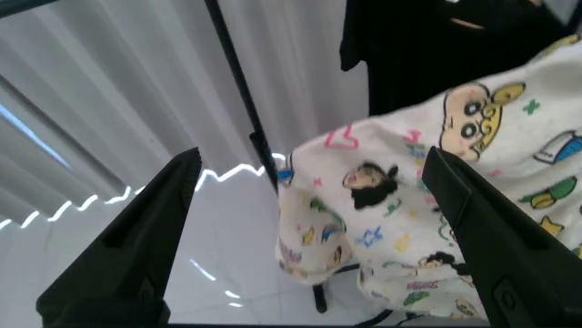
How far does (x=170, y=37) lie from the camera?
1.108 meters

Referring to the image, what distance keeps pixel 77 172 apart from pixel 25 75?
56.5 centimetres

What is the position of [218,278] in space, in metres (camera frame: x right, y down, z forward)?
(-0.307, 0.489, 1.301)

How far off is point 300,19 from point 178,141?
2.694ft

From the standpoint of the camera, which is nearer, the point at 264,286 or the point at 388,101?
the point at 388,101

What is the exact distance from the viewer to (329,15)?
1103 mm

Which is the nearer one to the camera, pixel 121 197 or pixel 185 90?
pixel 185 90

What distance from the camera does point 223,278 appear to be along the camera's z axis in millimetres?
1298

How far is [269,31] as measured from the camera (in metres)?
1.145

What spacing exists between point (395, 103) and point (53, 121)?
1.422 m

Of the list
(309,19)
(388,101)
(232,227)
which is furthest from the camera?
(232,227)

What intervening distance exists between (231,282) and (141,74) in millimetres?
945

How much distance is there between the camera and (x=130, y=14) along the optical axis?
102.9 cm

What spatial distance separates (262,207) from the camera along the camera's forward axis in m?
1.457

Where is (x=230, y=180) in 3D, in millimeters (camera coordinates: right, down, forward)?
(-308, 76, 1578)

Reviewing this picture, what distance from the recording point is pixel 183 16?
1.059 m

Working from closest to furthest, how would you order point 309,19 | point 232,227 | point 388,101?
point 388,101, point 309,19, point 232,227

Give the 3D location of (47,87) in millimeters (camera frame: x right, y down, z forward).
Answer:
(-968, -321, 1182)

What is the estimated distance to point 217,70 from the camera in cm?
123.6

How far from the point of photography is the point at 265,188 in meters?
1.508

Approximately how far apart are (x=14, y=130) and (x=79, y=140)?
24.7 cm

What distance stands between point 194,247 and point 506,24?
1372mm

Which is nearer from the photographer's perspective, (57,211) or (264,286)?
(264,286)
